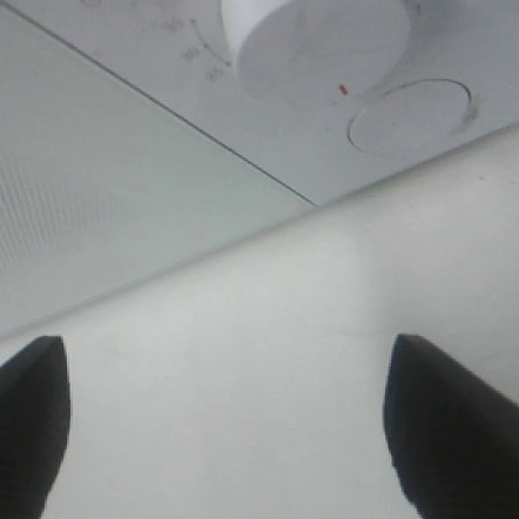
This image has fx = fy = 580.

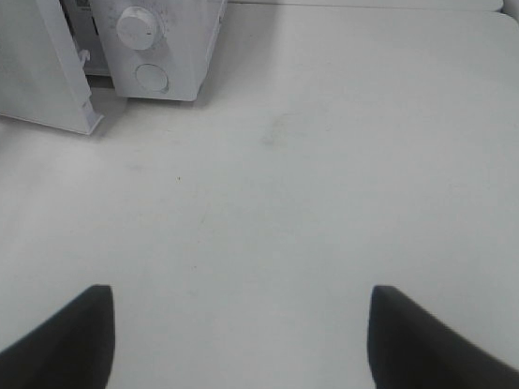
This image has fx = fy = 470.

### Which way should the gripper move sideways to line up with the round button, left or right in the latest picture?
left

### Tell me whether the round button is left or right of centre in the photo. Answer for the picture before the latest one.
right

